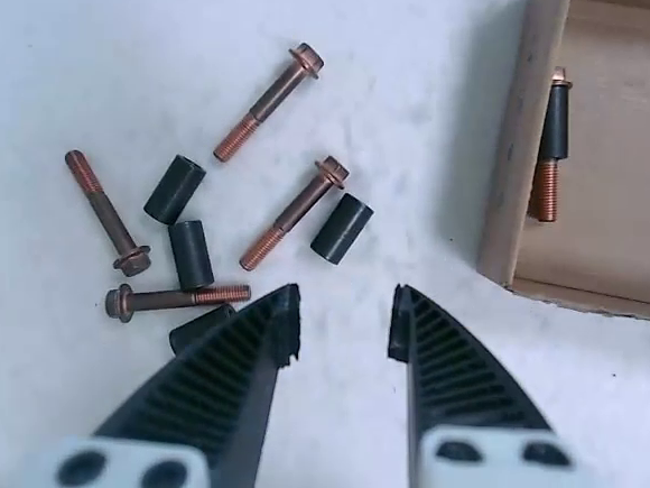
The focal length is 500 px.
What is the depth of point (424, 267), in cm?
26.2
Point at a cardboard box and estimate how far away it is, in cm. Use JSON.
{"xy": [528, 139], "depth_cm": 21.7}
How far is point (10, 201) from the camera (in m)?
0.29
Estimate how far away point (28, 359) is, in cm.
28.5
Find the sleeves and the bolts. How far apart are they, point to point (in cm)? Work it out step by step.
Sleeves: at (175, 189), depth ≈ 26.2 cm
Bolts: at (279, 91), depth ≈ 25.9 cm
Difference in the image plane ≈ 7.4 cm
Depth difference = 26.2 - 25.9 = 0.3 cm
Distance = √(difference in the image plane² + depth difference²) = √(7.4² + 0.3²) = 7.4 cm
